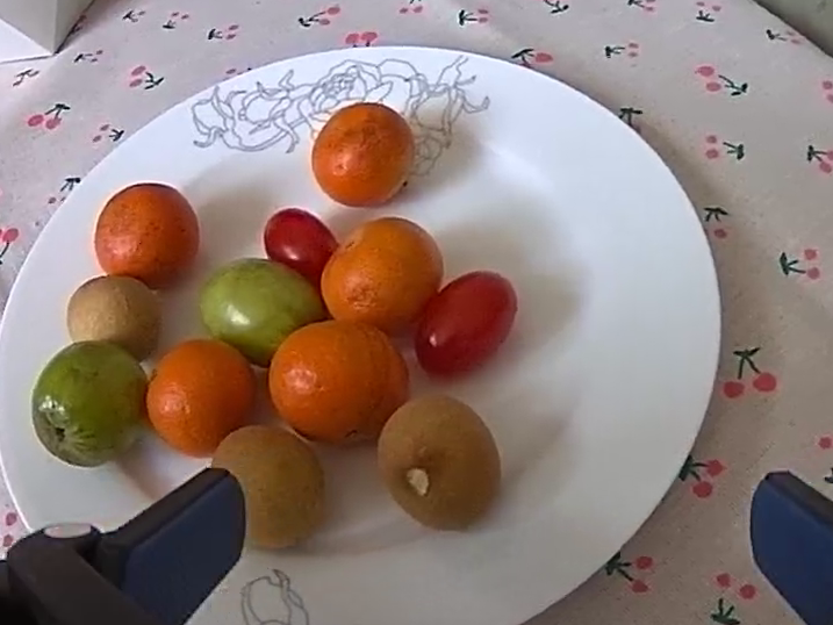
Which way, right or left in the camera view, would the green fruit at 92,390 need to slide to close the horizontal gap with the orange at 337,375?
right

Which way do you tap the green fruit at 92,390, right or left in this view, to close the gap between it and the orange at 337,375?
right

